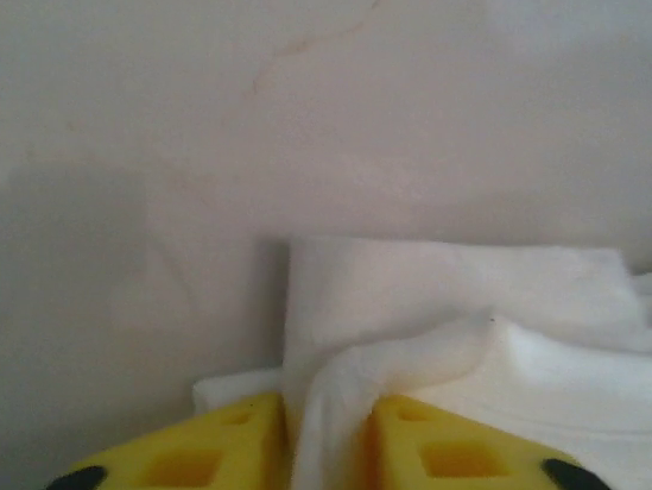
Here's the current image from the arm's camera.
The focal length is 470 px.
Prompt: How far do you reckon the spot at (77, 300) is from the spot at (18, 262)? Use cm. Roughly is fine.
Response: About 1 centimeter.

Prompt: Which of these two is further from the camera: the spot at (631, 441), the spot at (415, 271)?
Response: The spot at (631, 441).

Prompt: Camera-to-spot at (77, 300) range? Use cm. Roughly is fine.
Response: About 8 centimeters.

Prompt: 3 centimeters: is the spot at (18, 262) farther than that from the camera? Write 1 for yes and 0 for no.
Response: 1

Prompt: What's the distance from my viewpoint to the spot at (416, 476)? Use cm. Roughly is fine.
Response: About 6 centimeters.

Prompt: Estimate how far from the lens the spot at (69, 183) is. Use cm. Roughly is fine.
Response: About 8 centimeters.

